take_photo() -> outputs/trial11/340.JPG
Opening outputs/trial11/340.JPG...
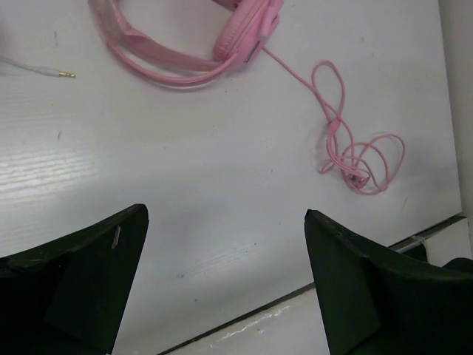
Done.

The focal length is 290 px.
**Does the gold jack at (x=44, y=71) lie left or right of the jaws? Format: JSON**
{"value": "left"}

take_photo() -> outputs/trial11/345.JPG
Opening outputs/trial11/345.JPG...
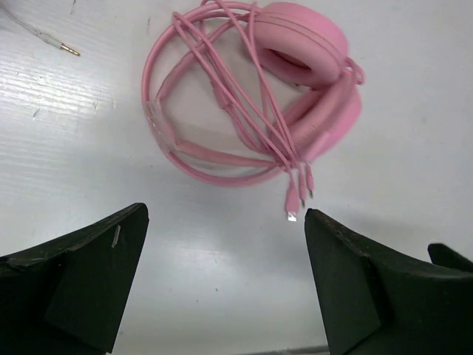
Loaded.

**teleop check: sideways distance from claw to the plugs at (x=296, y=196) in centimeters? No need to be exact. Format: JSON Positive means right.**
{"right_cm": 9}

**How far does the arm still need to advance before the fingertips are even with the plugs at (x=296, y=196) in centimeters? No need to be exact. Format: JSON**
{"value_cm": 15}

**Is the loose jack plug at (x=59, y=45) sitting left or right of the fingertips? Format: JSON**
{"value": "left"}

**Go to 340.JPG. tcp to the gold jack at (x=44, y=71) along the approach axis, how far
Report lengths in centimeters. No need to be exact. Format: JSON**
{"value_cm": 19}

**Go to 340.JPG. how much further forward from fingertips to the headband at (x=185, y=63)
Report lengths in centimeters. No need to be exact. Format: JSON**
{"value_cm": 24}

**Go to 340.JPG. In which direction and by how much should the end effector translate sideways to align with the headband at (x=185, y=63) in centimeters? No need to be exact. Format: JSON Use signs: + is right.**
{"right_cm": -6}

